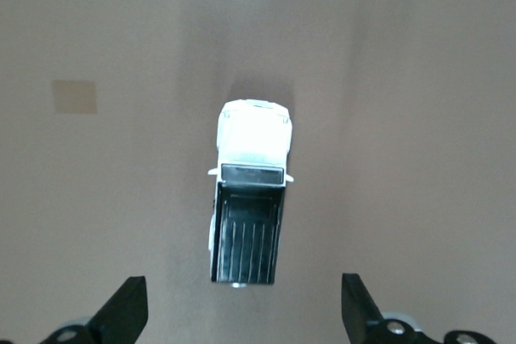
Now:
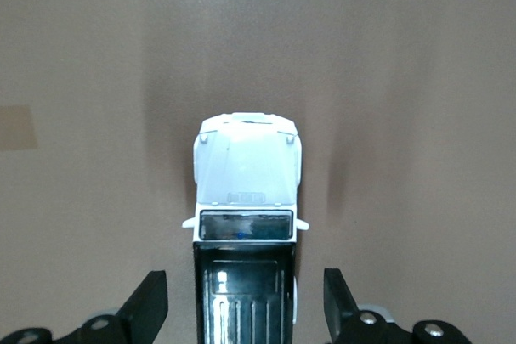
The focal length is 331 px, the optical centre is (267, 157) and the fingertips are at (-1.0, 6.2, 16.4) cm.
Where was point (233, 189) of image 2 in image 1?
[244, 151]
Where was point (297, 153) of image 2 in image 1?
[289, 131]
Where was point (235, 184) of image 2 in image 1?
[246, 148]
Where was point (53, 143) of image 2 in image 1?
[109, 110]
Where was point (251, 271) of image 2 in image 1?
[254, 204]
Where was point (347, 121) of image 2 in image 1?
[323, 112]
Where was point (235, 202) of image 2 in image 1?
[245, 160]
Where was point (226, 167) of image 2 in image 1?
[241, 136]
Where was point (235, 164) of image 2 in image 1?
[247, 134]
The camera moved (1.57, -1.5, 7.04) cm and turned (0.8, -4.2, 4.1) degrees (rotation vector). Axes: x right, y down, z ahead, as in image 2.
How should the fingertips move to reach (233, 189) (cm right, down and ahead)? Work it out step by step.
Same point in image 1: (244, 151)
Lens distortion: small
With the camera's turn undone = (244, 151) rotated by (-0.8, 4.2, -4.1) degrees = (268, 156)
Disparity in x = 268 - 233 = 35 px
Pixels from centre = 268 - 267 = 1 px
Depth = (focal length * move right - pixels from centre * move ahead) / disparity = (331 * 1.57 - 1 * 7.04) / 35 = (519.67 - 7.04) / 35 = 512.63 / 35 = 14.6 cm
Right of the camera = (x - centre x) * depth / focal length = (233 - 267) * 14.6 / 331 = -1.5 cm
Down from the camera = (y - centre y) * depth / focal length = (189 - 157) * 14.6 / 331 = 1.4 cm
Offset = (right, down, depth) - fingertips = (-1.5, 1.4, 14.6) - (-1.0, 6.2, 16.4) = (-0.5, -4.8, -1.8) cm
Between the fingers? no
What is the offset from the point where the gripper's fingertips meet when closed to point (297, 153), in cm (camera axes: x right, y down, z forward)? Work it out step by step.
Same point in image 1: (289, 131)
Lens distortion: small
With the camera's turn undone = (289, 131) rotated by (-0.8, 4.2, -4.1) degrees = (312, 133)
Disparity in y = 133 - 153 = -20 px
Pixels from centre = 133 - 157 = -24 px
Depth = (focal length * move down - pixels from centre * move ahead) / disparity = (331 * (-1.5) - (-24) * 7.04) / (-20) = (-496.5 - (-168.96)) / (-20) = -327.54 / (-20) = 16.4 cm
Right of the camera = (x - centre x) * depth / focal length = (297 - 267) * 16.4 / 331 = 1.5 cm
Down from the camera = (y - centre y) * depth / focal length = (153 - 157) * 16.4 / 331 = -0.2 cm
Offset = (right, down, depth) - fingertips = (1.5, -0.2, 16.4) - (-1.0, 6.2, 16.4) = (2.5, -6.4, 0.0) cm
Between the fingers? no
